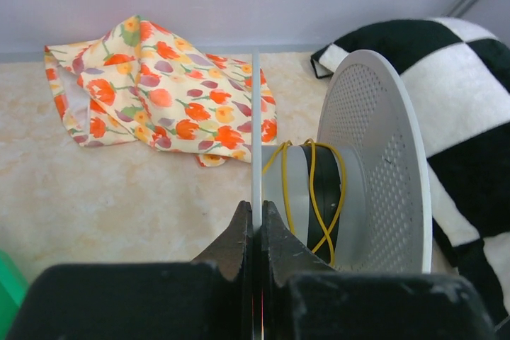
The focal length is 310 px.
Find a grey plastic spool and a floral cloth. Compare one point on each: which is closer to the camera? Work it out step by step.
Grey plastic spool: at (367, 124), depth: about 17.4 cm
Floral cloth: at (157, 93), depth: about 42.7 cm
Comparison: 17.4 < 42.7
Answer: grey plastic spool
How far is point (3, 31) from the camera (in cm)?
46.0
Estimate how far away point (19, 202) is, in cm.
39.5
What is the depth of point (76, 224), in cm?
40.3
